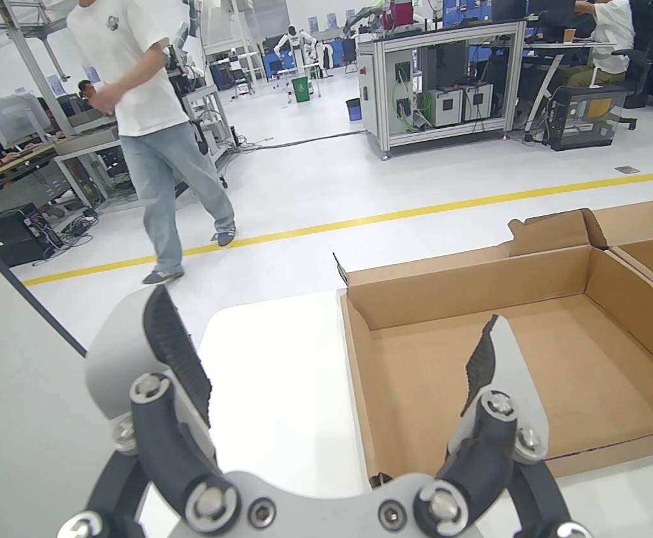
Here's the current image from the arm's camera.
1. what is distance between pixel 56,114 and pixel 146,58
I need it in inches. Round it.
129 in
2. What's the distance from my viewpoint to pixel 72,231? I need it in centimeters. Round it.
307 cm
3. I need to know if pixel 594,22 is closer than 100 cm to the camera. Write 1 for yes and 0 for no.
0
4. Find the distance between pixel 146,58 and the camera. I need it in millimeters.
1373 mm
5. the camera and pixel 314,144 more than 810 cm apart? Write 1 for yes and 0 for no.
0
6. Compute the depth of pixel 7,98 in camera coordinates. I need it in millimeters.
3092 mm
